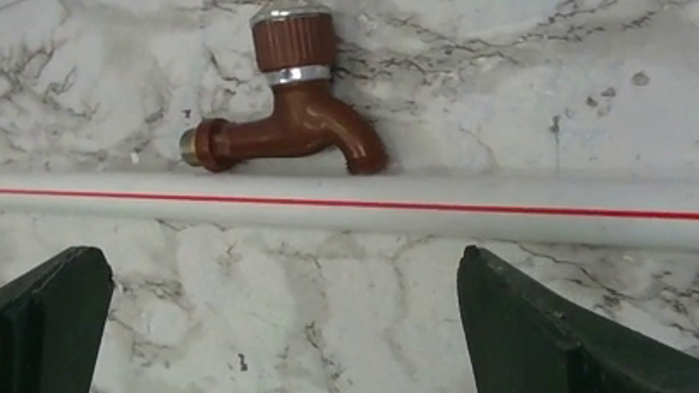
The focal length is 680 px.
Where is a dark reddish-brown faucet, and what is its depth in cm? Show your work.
Pixel: (309, 120)
Edge pixels: (284, 157), (287, 6)
Span in pixels = sqrt((287 - 284)^2 + (157 - 6)^2) = 151 px
Physical span: about 7.1 cm
Depth = focal length * physical span / span in pixels = 680 * 7.1 / 151 = 32.0 cm
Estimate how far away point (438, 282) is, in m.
0.298
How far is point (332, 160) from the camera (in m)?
0.325
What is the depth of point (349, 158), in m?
0.307
